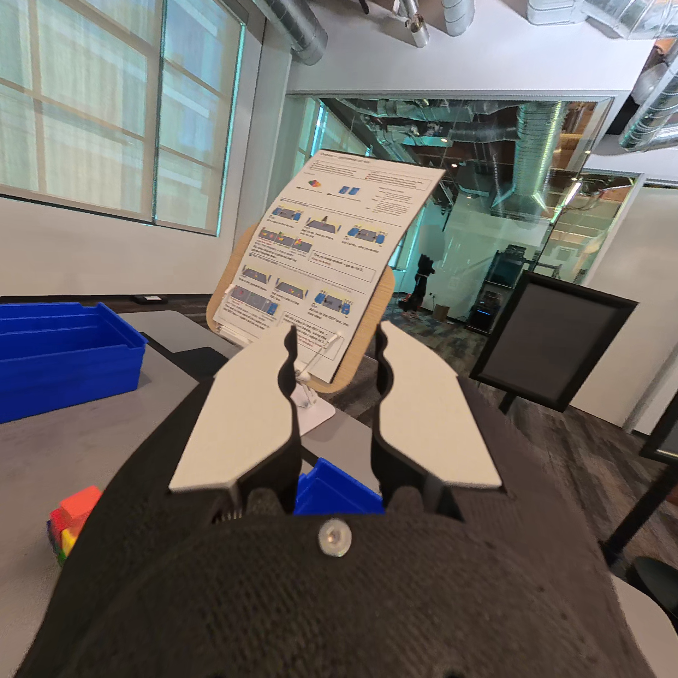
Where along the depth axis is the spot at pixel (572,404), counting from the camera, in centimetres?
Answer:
Approximately 338.1 cm.
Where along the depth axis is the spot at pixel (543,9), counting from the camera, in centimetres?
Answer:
Approximately 185.7 cm.
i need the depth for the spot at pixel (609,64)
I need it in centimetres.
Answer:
Approximately 183.5 cm.
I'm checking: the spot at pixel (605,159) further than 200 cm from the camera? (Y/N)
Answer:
Y.
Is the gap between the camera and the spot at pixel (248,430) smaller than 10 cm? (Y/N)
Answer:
Y.
